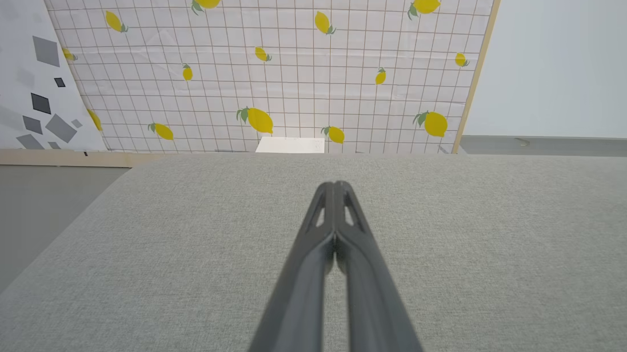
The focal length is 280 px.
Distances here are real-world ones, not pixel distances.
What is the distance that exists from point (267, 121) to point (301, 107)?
126 mm

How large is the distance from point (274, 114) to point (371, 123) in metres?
0.327

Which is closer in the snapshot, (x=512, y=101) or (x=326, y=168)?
(x=326, y=168)

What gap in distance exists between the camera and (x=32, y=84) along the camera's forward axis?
0.899m

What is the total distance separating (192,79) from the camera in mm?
878

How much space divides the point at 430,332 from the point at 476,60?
855mm

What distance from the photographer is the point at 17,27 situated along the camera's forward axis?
78.9 centimetres

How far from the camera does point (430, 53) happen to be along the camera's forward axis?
806mm

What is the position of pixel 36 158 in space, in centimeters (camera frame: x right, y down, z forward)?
(-108.6, -6.9, 108.6)

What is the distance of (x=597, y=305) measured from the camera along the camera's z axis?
221 millimetres

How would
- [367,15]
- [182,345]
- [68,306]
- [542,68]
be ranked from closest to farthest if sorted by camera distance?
[182,345], [68,306], [367,15], [542,68]

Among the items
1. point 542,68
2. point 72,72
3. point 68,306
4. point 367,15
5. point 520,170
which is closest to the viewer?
point 68,306

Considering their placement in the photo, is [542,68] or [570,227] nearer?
[570,227]

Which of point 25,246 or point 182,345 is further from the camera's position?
point 25,246

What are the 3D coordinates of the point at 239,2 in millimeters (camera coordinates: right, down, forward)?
(-202, -474, 752)

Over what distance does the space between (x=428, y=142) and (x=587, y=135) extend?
0.784 metres

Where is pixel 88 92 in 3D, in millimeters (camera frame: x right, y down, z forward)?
(-737, -274, 914)

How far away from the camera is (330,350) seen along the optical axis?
0.665 ft

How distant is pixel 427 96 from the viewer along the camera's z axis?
878 mm

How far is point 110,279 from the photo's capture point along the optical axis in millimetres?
267

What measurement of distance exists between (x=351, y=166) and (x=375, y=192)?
0.243 feet

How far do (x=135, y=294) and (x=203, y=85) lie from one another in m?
0.773

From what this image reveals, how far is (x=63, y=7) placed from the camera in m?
0.764
